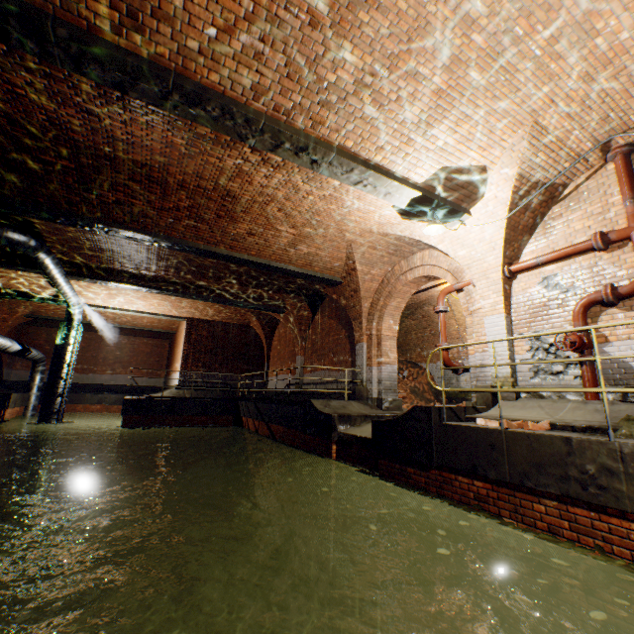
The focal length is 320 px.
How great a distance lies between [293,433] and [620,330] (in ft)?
27.9

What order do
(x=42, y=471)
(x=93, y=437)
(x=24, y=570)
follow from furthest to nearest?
1. (x=93, y=437)
2. (x=42, y=471)
3. (x=24, y=570)

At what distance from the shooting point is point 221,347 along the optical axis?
18422mm

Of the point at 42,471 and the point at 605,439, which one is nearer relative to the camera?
the point at 605,439

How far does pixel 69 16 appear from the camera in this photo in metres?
3.59

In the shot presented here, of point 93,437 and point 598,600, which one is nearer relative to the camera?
point 598,600

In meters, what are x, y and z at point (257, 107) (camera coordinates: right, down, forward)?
(-0.88, -3.07, 4.64)

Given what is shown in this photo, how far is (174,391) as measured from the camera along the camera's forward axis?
1641cm

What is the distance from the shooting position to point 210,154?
5.88 m

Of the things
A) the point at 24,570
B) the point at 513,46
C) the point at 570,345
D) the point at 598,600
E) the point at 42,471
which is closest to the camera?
the point at 598,600

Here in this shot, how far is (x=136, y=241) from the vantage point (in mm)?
8633

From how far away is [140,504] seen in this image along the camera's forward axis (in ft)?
43.2

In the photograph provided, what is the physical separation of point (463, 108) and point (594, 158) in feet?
9.86

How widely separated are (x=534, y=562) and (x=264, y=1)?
295 inches

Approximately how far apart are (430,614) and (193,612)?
6550 millimetres

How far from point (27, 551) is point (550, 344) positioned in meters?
16.8

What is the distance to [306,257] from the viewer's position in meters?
9.91

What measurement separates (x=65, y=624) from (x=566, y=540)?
11287 mm

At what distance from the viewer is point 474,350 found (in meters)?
7.69

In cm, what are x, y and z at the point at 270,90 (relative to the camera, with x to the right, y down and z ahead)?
(-65, -318, 445)

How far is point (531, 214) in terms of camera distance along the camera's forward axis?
6691mm

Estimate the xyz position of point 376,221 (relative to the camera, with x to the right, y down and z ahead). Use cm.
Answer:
(151, -241, 800)

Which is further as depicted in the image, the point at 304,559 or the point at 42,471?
the point at 42,471
